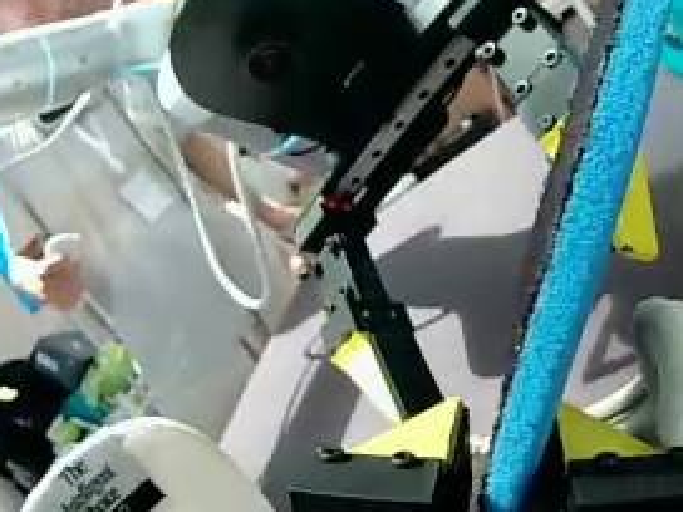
<question>What distance is point (611,380) from the camera at? I need it in centimetres. Roughly is fine.</question>
<answer>24cm</answer>
<question>Let me know the depth of point (541,405). I need it in centimetres. Roughly is fine.</question>
<answer>7cm</answer>
<question>I'd like to know the distance between point (656,352) and point (405,239). I need it in centimetres. Roughly is fine.</question>
<answer>59cm</answer>
<question>Compared with point (224,91), is point (656,352) closer to the camera? Yes or no?</question>
<answer>Yes</answer>
<question>How far does point (405,239) lie from the point of view of this shot? I need it in centimetres. Roughly is fine.</question>
<answer>68cm</answer>
